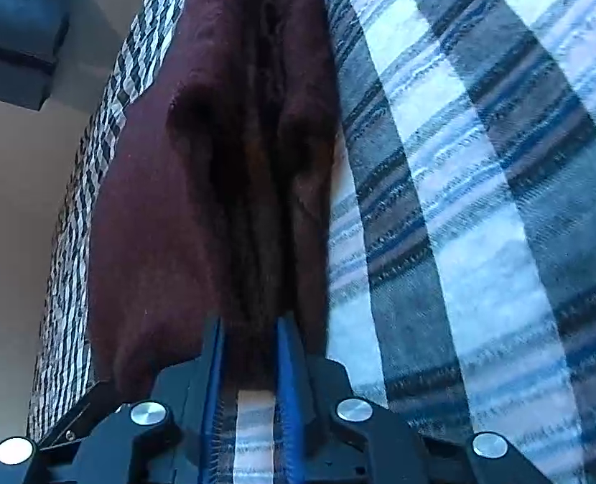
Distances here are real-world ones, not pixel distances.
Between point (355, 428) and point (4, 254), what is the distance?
4.754 feet

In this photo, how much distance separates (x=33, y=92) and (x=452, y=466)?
3.336ft

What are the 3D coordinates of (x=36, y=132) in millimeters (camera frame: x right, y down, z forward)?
(-710, -294, 1019)

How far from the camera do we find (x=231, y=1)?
0.157 meters

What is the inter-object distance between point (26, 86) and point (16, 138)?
31.7cm

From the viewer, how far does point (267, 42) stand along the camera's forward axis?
6.26 inches

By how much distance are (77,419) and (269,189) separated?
0.154m

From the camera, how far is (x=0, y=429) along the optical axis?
98.0 centimetres

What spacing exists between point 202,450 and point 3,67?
0.965 metres

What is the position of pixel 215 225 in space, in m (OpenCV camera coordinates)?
(-0.025, -0.005, 0.134)

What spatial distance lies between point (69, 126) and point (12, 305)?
0.594m

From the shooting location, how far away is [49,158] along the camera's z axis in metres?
1.102

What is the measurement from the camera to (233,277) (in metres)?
0.137

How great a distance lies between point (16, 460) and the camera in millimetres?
62

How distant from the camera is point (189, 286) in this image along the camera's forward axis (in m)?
0.140

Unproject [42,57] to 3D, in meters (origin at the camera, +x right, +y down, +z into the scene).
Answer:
(-0.515, -0.371, 0.722)

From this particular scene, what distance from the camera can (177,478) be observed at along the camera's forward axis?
0.067 meters

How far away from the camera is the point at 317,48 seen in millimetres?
147
